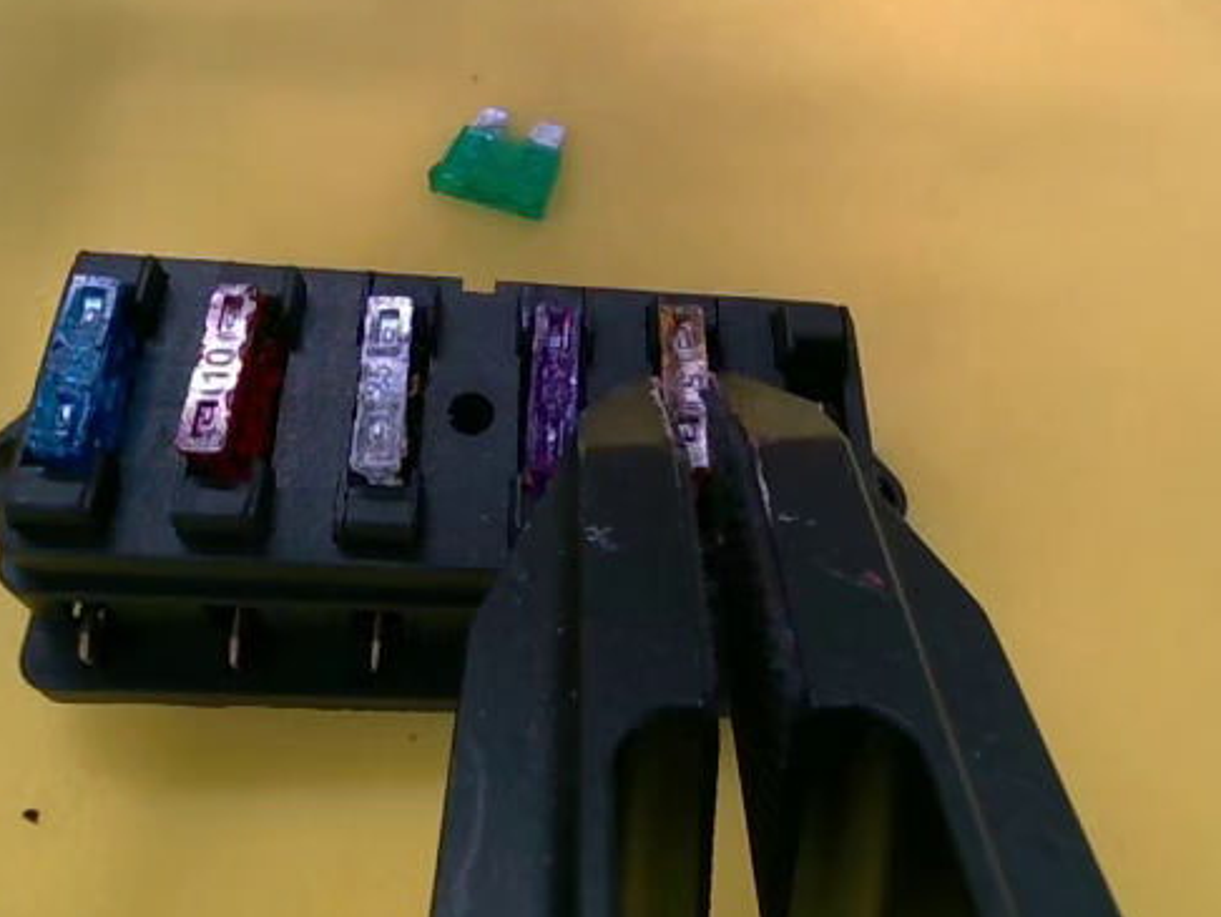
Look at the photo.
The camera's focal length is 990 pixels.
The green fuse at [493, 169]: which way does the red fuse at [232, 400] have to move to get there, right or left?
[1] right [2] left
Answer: 1
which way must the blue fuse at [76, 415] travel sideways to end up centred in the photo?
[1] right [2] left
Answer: 1
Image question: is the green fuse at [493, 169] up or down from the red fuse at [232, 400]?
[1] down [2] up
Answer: 2
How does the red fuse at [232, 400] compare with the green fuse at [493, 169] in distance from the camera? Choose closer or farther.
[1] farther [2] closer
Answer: 2
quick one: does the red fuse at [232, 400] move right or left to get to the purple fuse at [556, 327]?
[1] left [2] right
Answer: 2
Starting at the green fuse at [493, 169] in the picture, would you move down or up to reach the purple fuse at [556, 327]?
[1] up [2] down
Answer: 2
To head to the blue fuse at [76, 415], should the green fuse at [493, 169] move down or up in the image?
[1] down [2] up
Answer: 1
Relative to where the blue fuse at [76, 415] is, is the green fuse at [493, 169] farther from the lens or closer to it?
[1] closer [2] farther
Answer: 2
